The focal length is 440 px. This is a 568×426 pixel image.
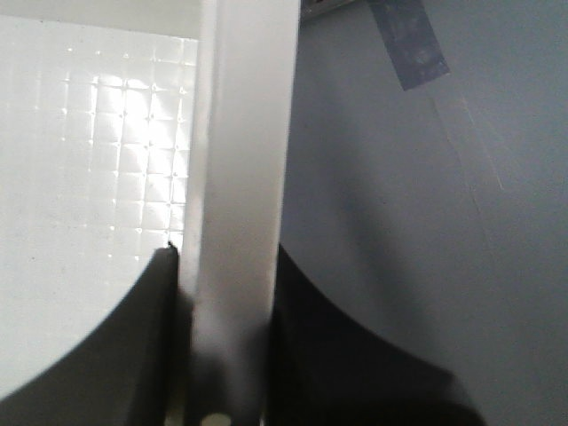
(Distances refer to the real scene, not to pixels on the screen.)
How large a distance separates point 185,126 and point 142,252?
0.301 ft

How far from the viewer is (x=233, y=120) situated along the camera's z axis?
0.083m

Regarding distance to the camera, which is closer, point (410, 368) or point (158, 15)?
point (410, 368)

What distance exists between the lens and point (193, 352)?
86mm

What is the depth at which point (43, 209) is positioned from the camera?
0.279m

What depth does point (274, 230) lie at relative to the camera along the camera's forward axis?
8.7cm

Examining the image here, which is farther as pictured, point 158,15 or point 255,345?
point 158,15

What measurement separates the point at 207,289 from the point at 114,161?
0.214 metres

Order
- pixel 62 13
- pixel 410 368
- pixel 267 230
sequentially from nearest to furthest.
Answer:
pixel 410 368 → pixel 267 230 → pixel 62 13

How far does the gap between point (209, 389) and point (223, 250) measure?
26 mm

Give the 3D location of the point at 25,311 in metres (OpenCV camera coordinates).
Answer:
(-0.165, 0.073, 0.283)

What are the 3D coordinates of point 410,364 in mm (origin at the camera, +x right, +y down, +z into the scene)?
(19, 25, 66)

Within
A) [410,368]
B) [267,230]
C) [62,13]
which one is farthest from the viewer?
[62,13]

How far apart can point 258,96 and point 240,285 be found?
0.119 ft

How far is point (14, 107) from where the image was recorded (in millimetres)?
283

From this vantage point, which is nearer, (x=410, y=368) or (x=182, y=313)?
(x=410, y=368)

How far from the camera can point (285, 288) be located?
94 mm

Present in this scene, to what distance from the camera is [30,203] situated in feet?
0.918

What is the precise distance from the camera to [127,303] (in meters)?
0.088

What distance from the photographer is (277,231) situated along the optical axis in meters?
0.088

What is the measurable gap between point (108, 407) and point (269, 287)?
0.120ft

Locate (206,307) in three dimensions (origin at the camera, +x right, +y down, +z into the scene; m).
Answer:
(-0.015, 0.021, 0.084)

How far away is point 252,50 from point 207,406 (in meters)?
0.068
